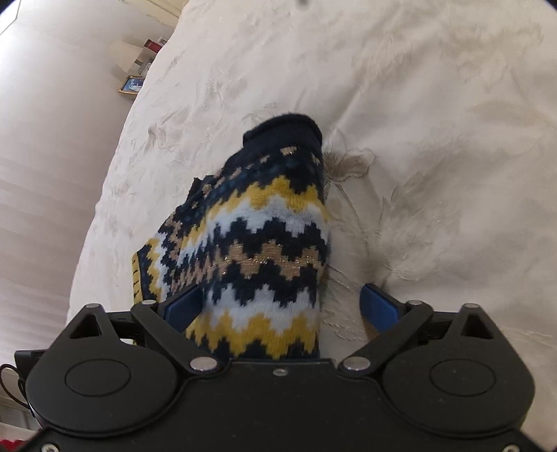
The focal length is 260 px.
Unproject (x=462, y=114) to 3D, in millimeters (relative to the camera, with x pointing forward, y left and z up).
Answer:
(104, -94, 60)

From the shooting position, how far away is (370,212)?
13.0cm

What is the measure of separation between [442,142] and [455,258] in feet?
0.19

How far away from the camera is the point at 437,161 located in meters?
0.11

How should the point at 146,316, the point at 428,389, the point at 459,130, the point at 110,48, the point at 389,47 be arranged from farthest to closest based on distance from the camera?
the point at 110,48, the point at 389,47, the point at 459,130, the point at 146,316, the point at 428,389

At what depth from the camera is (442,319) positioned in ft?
0.25

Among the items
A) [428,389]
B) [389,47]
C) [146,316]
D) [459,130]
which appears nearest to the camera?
[428,389]

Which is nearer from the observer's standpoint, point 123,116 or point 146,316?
point 146,316

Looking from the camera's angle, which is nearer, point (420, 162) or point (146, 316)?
point (146, 316)

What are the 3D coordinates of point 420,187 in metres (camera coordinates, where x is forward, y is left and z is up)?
(0.114, -0.067, 0.020)

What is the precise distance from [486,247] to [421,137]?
2.59 inches

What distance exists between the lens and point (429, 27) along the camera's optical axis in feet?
0.38

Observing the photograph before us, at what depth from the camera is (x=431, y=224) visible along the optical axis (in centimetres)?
10.7

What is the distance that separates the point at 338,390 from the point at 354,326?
7.8cm

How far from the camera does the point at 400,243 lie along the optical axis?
11.5 cm

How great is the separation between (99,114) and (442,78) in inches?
69.92

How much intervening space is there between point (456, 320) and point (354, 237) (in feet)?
0.24

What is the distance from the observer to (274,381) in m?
0.05

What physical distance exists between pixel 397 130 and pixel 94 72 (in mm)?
1844

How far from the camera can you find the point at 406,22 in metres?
0.13

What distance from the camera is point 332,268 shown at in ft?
0.45

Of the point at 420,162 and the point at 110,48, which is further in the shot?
the point at 110,48

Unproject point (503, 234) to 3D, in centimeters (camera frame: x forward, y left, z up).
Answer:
(8.2, -9.4, -0.3)
